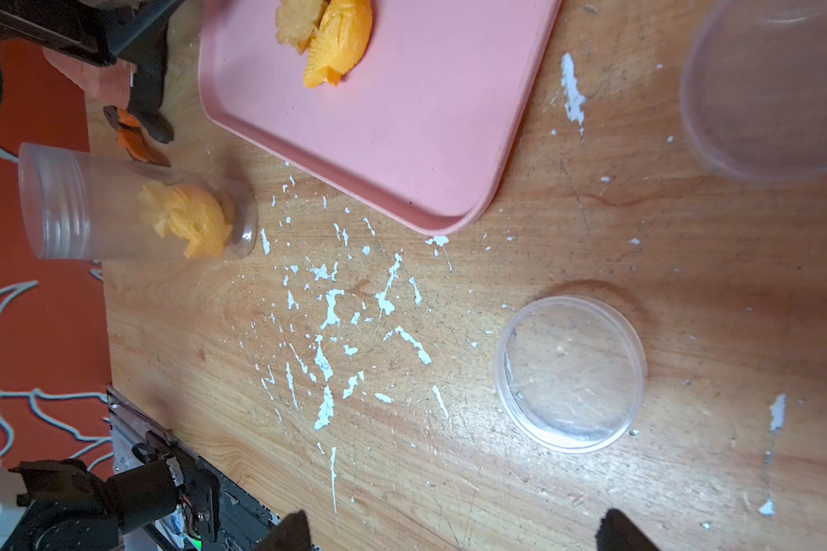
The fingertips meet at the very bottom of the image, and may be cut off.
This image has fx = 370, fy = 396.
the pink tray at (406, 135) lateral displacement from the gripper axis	30 mm left
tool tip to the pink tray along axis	166 mm
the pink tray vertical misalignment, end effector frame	82 mm up
